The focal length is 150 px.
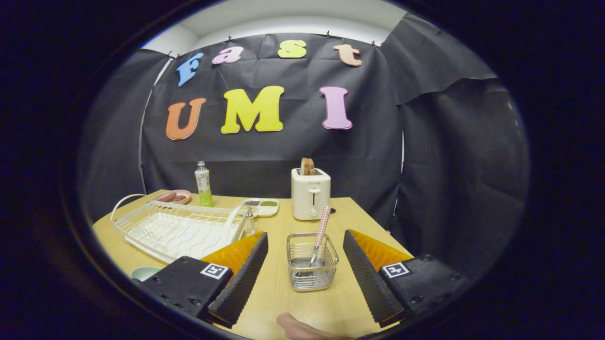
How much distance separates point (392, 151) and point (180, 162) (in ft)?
4.148

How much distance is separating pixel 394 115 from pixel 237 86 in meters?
0.949

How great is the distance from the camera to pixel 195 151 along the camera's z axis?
2.251 feet

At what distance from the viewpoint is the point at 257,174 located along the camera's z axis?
0.748 metres

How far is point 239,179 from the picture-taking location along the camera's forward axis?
741 mm

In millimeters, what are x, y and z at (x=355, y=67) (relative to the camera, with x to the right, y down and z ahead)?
(314, -784, 697)

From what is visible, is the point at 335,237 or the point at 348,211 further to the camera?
the point at 348,211

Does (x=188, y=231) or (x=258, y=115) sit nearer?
(x=188, y=231)

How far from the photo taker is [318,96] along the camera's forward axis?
0.721 meters

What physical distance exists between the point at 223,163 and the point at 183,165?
0.976ft

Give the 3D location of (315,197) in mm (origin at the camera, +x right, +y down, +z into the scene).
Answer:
(26, 83, 470)

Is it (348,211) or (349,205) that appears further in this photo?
(349,205)

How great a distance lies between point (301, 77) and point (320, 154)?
1.734 ft

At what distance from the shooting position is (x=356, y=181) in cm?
79.6

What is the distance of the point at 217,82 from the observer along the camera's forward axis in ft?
2.082

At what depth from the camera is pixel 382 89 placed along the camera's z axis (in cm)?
72.8

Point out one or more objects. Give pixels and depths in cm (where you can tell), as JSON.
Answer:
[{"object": "divided white tray", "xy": [262, 206], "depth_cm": 58.2}, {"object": "pink dish", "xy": [174, 196]}, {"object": "small square wire basket", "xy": [312, 260]}, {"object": "spoon", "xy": [319, 234]}, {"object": "white wire dish rack", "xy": [179, 228]}, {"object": "plate", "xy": [143, 272]}]

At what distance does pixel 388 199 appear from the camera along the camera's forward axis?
0.822m
